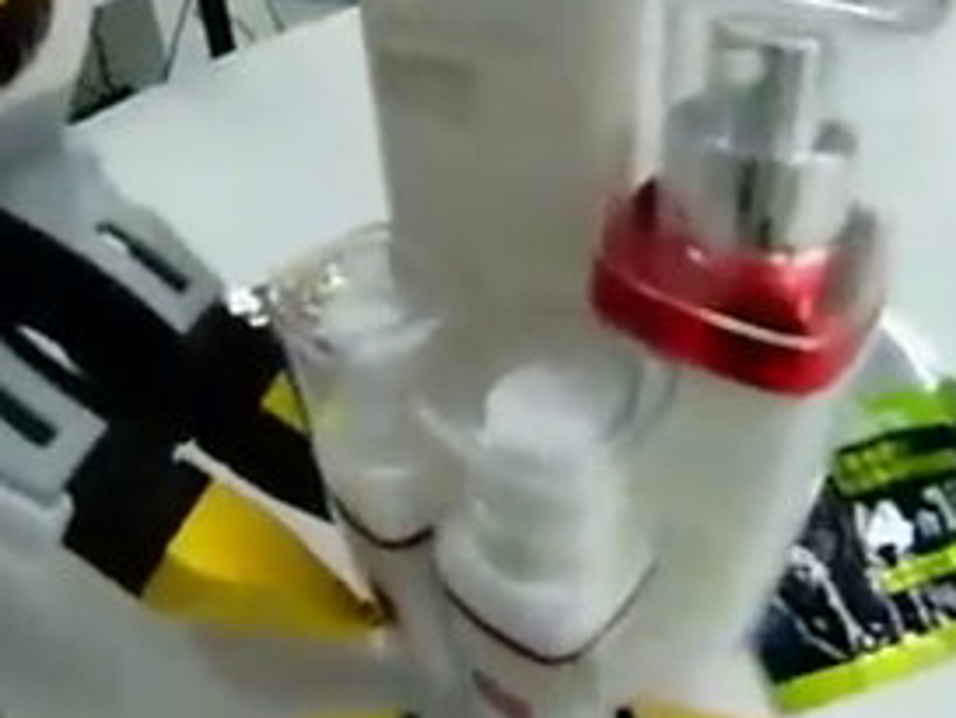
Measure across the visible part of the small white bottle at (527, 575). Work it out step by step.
Real span ≈ 3.1 cm
Opposite edges: (443, 582), (649, 566)
Apparent span = √((649 − 443)² + (582 − 566)²) = 207 px
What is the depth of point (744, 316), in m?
0.085
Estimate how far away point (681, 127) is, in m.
0.084
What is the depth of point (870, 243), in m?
0.088
